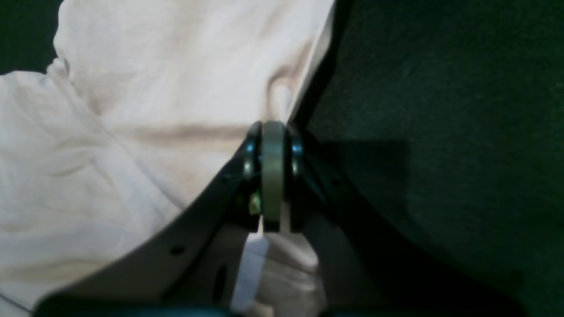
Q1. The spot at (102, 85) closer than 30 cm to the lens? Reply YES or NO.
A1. YES

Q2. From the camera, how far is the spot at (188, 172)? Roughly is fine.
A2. 14 cm

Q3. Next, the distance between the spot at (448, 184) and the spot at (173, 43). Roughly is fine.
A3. 16 cm

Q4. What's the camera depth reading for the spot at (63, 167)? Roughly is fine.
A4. 16 cm

